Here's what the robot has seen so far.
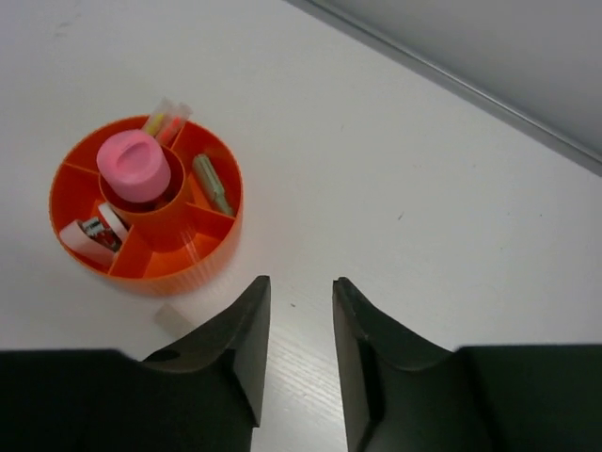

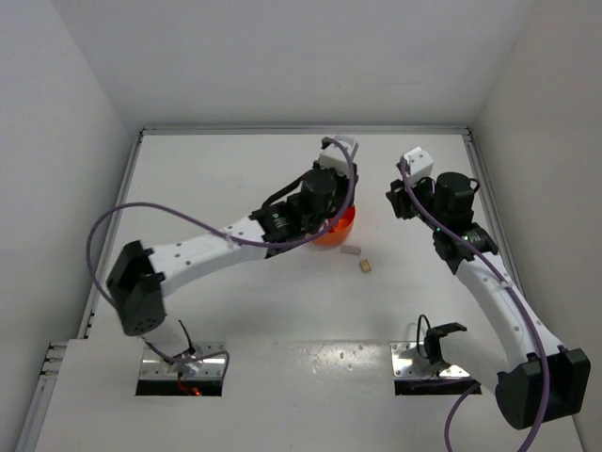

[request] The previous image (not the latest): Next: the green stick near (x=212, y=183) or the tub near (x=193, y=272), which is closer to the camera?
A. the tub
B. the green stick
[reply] A
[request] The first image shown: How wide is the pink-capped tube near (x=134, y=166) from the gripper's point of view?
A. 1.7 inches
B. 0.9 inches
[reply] A
